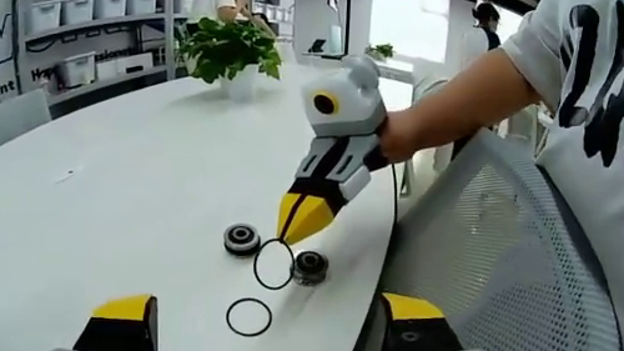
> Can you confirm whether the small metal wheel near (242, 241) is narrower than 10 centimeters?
Yes.
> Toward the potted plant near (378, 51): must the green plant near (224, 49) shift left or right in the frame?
Right.
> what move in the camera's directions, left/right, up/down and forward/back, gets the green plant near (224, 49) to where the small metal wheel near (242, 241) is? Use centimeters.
Right by 14.1 centimeters; down by 50.7 centimeters; back by 50.6 centimeters.
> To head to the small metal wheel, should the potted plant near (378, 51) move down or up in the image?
Down.
